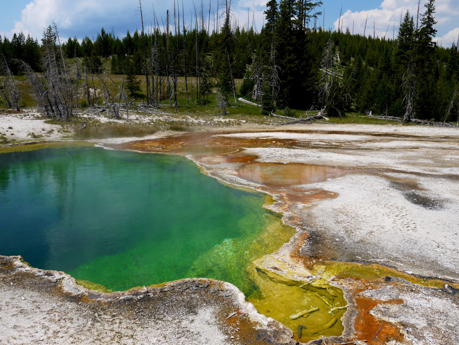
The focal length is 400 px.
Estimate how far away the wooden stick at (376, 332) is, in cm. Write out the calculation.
Opposite edges: (383, 324), (371, 341)
Real span ≈ 19.9 cm
Span in the image = sqrt((383 - 371)^2 + (341 - 324)^2) = 21 px
Depth = focal length * real span / span in the image = 400 * 19.9 / 21 = 379.0 cm
